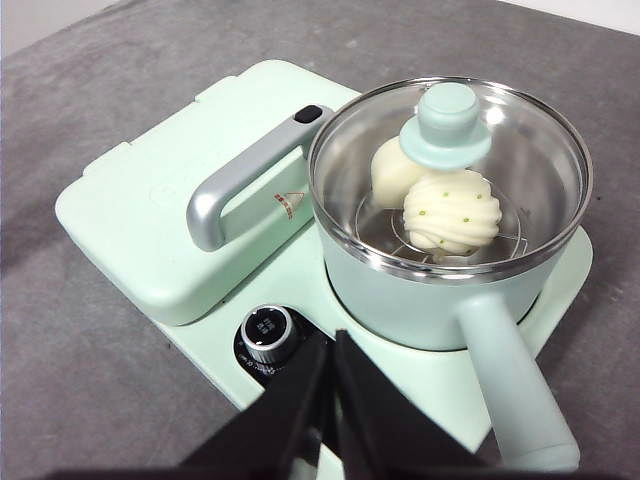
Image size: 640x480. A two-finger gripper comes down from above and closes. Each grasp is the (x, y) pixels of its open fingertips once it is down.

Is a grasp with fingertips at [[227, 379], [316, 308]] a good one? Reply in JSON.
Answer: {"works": false, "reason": "blocked"}

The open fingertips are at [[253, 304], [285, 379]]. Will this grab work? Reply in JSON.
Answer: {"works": true}

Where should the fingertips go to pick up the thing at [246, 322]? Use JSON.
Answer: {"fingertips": [[254, 296], [291, 386]]}

